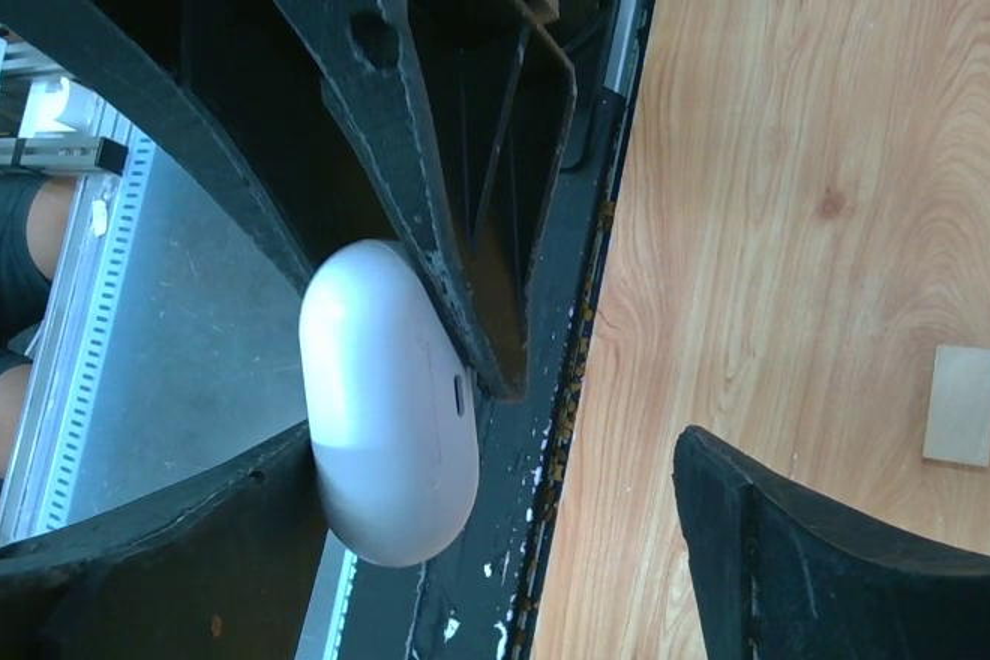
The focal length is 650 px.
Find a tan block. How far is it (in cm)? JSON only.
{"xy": [962, 405], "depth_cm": 27.2}
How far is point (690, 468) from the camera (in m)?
0.13
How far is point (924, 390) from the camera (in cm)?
29.0
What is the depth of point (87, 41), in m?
0.11
